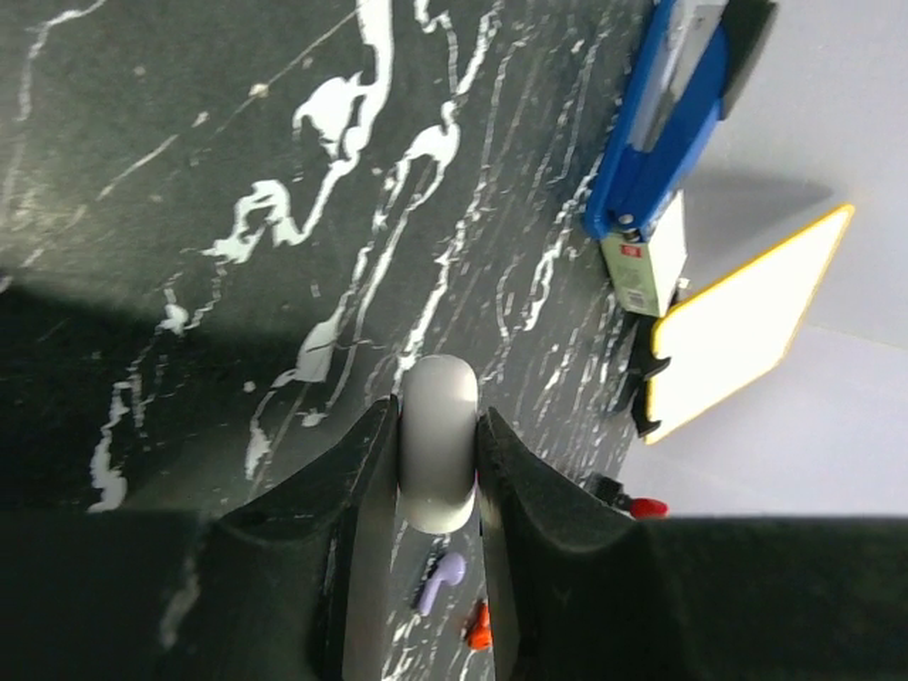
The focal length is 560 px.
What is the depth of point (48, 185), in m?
0.09
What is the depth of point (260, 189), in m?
0.12
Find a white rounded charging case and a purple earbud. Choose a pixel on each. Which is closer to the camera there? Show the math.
White rounded charging case: pixel (436, 443), depth ~ 13.5 cm
Purple earbud: pixel (436, 580), depth ~ 26.7 cm
Depths: 13.5 < 26.7
Closer: white rounded charging case
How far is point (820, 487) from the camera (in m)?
0.69
